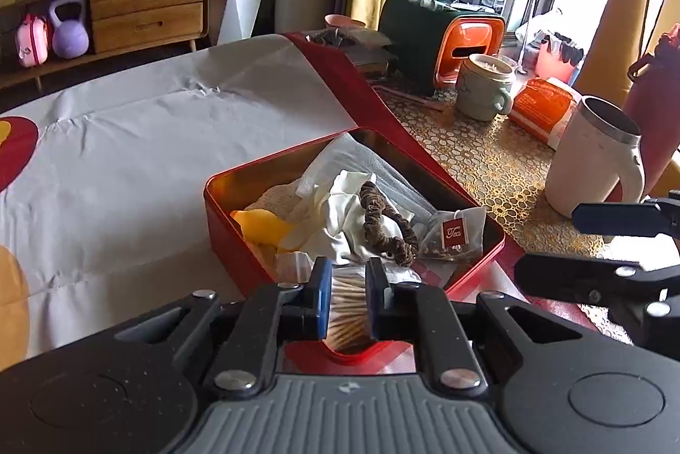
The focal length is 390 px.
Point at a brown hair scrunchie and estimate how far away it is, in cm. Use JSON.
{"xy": [401, 250], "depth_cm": 23.9}
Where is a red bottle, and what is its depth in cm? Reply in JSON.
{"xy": [669, 81], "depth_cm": 31.5}
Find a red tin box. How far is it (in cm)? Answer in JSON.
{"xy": [230, 190], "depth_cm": 29.3}
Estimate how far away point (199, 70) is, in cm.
53.6
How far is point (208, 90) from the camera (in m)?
0.494
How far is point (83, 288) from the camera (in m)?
0.238
